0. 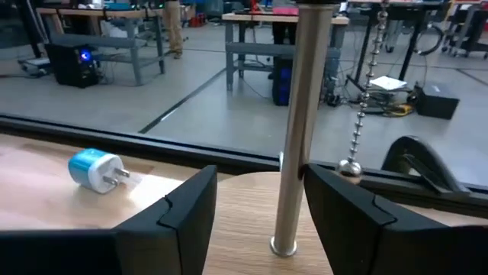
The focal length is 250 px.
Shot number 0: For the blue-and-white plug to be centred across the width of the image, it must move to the right.
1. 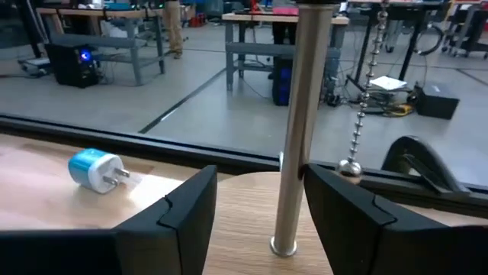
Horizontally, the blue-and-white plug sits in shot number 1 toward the left.
